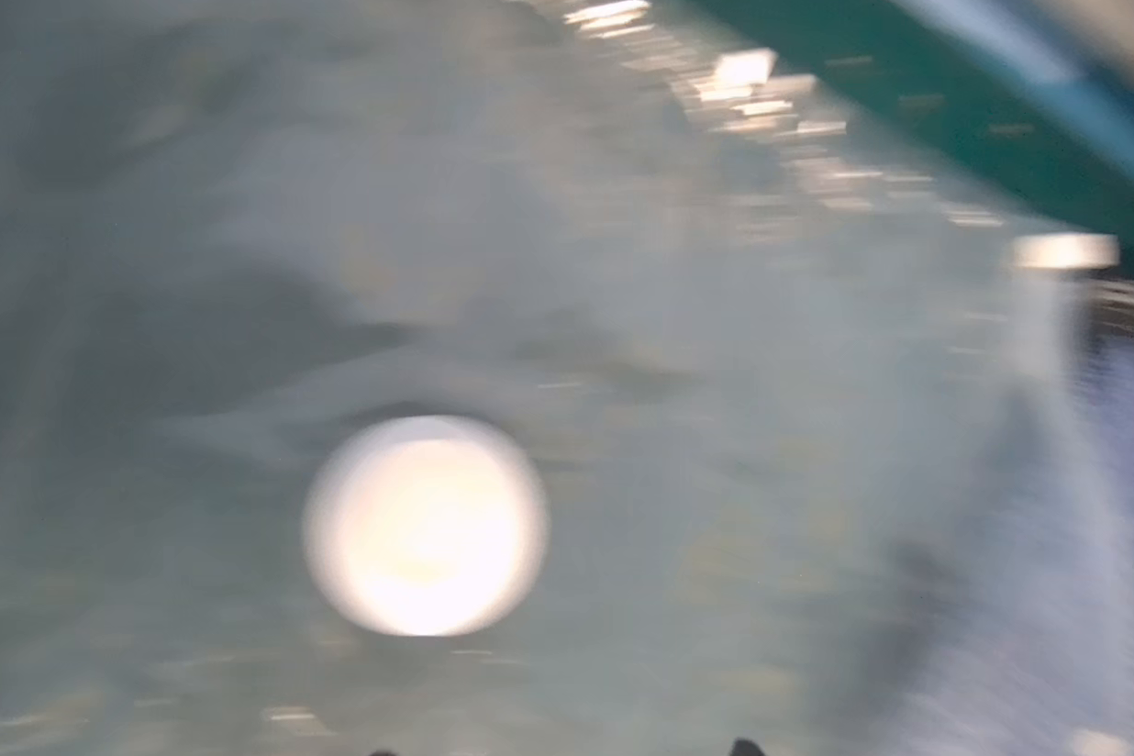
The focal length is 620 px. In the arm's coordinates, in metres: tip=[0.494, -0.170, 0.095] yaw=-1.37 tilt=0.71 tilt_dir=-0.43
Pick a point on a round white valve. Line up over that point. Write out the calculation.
Round white valve: at (426, 526)
Where the gripper would land: (443, 600)
Offset right in the picture: about -0.004 m
Offset up in the picture: about 0.018 m
Picture right, in the arm's axes = (cos(yaw), sin(yaw)) = (cos(-1.37), sin(-1.37)) = (0.199, -0.980)
Picture up, in the arm's axes = (-sin(yaw), cos(yaw)) = (0.980, 0.199)
Move = offset right * picture right + offset up * picture up = -0.004 * (0.199, -0.980) + 0.018 * (0.980, 0.199) = (0.017, 0.008) m
New position = tip + move = (0.494, -0.170) + (0.017, 0.008) = (0.511, -0.162) m
Length of the move = sqrt(0.017^2 + 0.008^2) = 0.019 m
Lined up before moving (within 0.02 m)? 0.019 < 0.02, so yes
